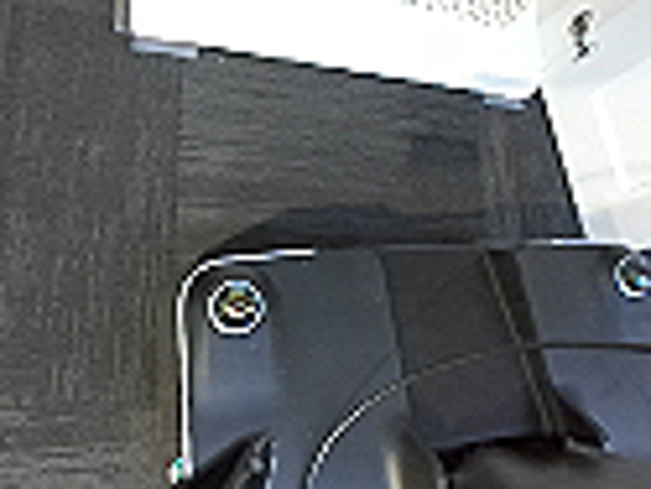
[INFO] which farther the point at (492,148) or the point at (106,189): the point at (492,148)
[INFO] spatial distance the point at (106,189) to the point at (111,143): 8 centimeters
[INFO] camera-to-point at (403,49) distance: 86 centimeters
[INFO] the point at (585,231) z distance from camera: 92 centimeters
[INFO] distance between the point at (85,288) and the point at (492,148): 80 centimeters
